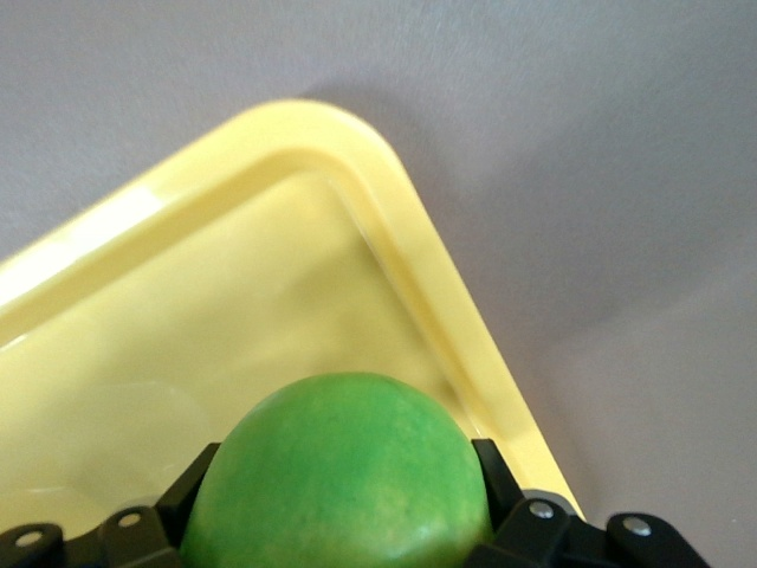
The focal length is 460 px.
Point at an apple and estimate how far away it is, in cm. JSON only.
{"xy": [348, 470], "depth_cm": 10.2}
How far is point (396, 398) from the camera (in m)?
0.13
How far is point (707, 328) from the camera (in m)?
0.21
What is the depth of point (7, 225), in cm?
17.3
